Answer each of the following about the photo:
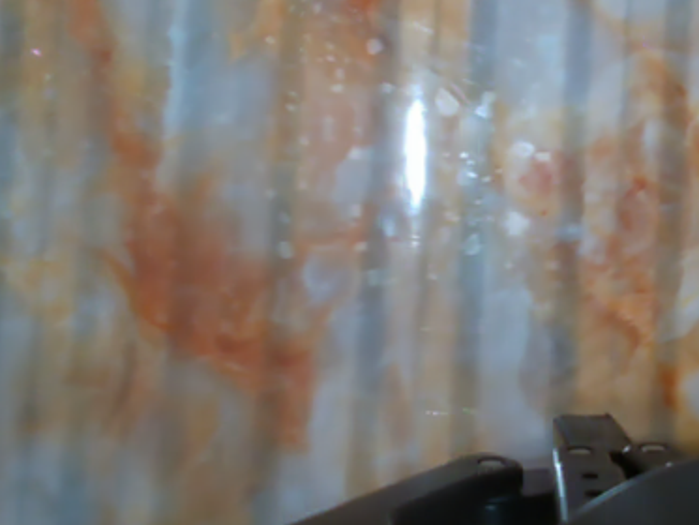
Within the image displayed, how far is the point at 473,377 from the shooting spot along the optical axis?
1.279 ft

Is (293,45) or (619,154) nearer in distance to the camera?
(619,154)

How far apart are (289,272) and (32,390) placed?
13.3 cm

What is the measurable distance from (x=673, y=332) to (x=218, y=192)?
0.22 meters

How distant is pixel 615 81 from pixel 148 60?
0.729ft

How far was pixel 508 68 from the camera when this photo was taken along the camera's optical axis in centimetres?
39.0

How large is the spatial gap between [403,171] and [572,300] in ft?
0.33

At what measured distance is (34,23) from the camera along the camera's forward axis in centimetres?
42.7

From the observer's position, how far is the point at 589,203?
383 mm

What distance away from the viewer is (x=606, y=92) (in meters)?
0.38

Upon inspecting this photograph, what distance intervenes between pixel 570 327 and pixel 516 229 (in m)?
0.05

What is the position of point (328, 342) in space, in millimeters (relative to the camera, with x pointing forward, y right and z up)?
(401, -9, -37)

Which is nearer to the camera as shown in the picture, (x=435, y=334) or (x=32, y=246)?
(x=435, y=334)

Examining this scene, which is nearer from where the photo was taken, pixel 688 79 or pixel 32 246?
pixel 688 79

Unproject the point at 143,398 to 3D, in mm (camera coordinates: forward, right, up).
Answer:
(414, -96, -63)

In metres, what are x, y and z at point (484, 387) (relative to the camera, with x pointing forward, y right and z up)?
(0.389, 0.062, -0.058)

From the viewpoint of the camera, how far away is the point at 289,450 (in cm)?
40.2

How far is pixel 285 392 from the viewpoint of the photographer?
1.323 feet

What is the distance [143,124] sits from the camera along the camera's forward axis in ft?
1.37

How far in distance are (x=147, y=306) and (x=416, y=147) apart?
14.8cm

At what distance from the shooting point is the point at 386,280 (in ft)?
1.30
